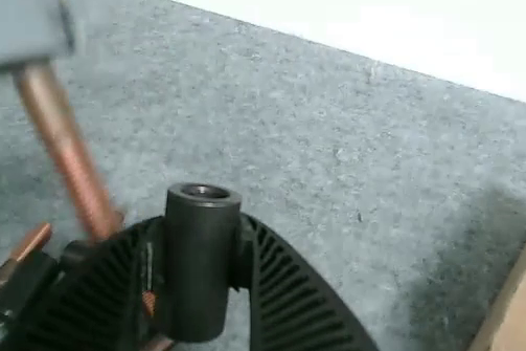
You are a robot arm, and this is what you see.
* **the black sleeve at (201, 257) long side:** 4.0cm
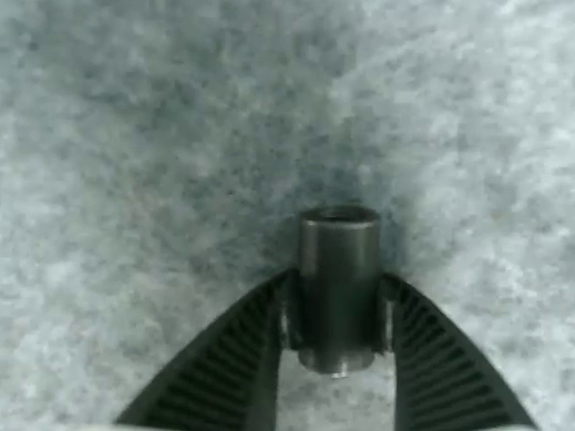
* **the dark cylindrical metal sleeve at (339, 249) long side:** 3.6cm
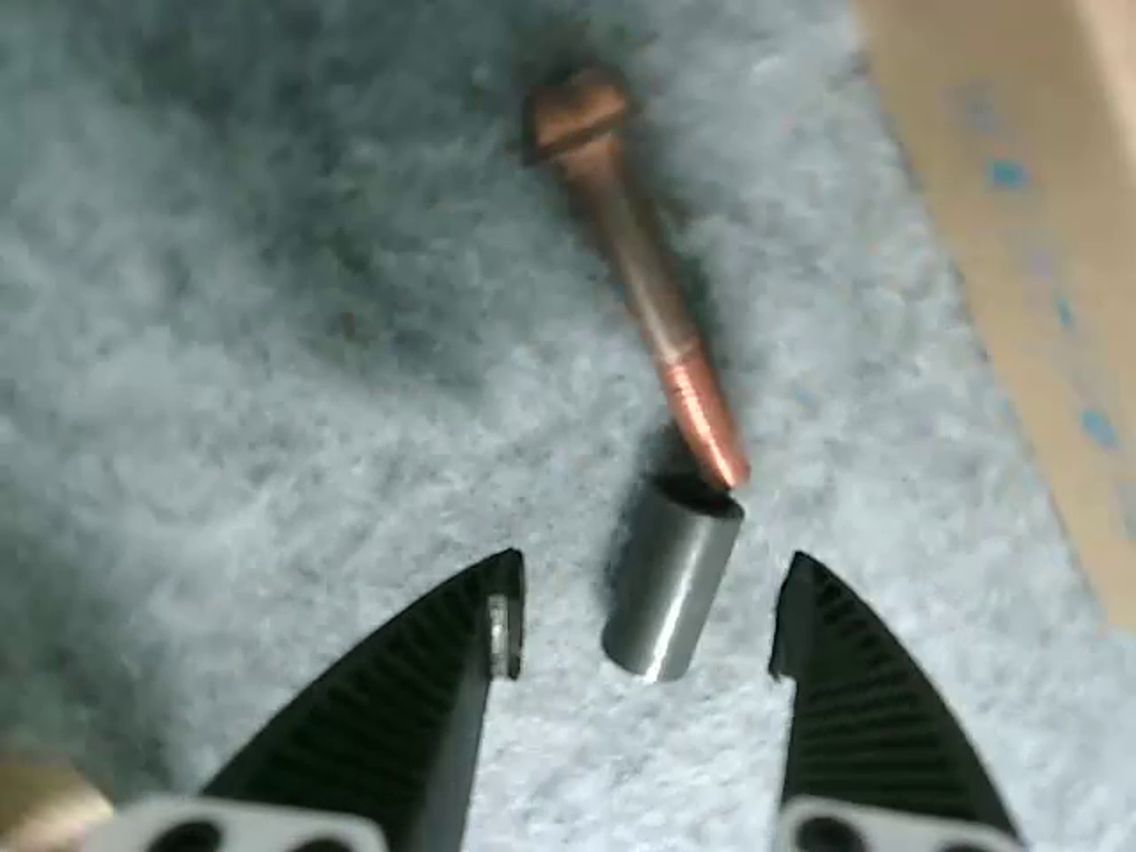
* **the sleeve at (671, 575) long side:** 3.8cm
